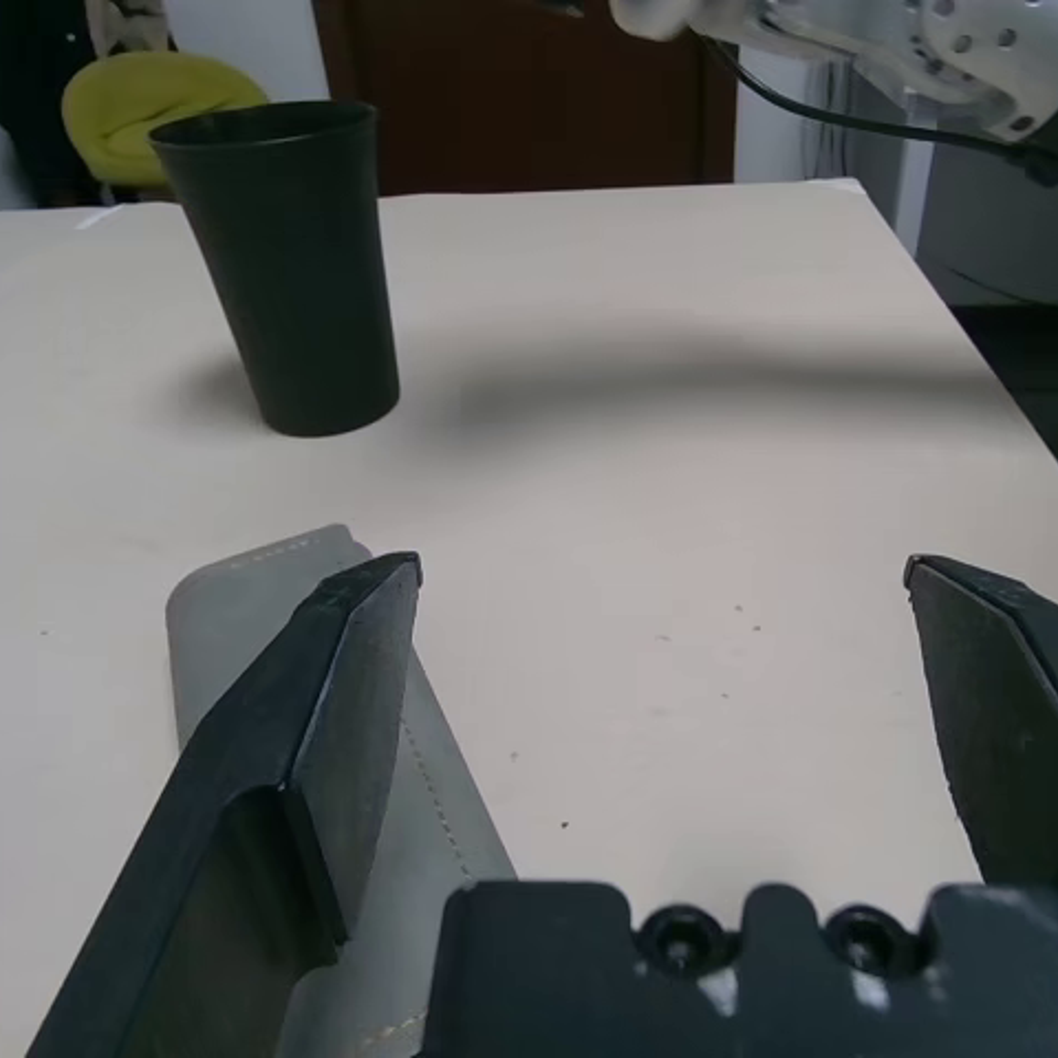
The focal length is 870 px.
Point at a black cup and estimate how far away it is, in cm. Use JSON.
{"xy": [272, 181], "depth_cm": 32.7}
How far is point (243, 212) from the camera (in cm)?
33.4
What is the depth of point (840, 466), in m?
0.323
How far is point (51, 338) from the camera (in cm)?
46.7
